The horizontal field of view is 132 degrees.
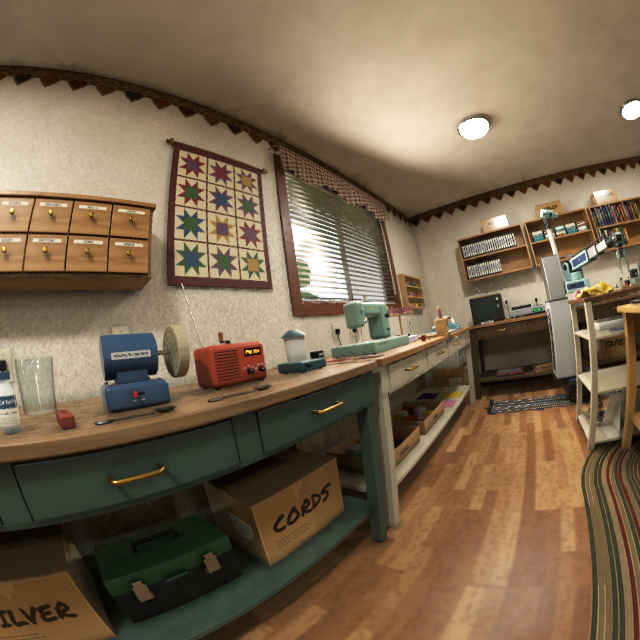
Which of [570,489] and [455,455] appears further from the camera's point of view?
[455,455]

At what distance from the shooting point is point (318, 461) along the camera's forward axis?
931 millimetres

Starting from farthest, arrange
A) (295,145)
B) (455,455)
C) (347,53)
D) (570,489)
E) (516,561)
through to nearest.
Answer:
(295,145)
(455,455)
(347,53)
(570,489)
(516,561)

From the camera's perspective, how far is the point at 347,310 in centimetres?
140.7

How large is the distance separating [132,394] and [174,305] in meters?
0.659

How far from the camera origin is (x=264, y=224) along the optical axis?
153.7 cm

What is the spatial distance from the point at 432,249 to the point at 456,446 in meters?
2.640

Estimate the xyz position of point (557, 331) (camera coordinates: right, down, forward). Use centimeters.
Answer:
(193.3, 9.4, 168.7)

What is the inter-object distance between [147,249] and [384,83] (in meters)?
1.703

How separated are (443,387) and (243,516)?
257.7 cm

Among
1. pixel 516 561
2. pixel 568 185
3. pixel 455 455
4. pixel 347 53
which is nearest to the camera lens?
pixel 516 561

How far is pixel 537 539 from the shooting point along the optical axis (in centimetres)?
58.2

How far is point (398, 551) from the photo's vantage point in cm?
81.3

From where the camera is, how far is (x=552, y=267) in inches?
67.19

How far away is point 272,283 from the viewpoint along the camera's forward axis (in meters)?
1.538

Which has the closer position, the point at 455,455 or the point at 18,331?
the point at 18,331

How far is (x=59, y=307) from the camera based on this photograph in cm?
69.8

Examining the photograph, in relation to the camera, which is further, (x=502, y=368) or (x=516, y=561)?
(x=502, y=368)

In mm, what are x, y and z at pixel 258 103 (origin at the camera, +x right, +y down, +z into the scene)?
(-396, -1395, 1386)

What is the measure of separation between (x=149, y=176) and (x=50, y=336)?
838mm

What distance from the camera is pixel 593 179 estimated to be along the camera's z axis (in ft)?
6.224

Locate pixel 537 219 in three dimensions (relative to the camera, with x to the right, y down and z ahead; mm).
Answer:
(2505, -1157, 2374)

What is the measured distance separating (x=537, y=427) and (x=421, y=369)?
1205 millimetres
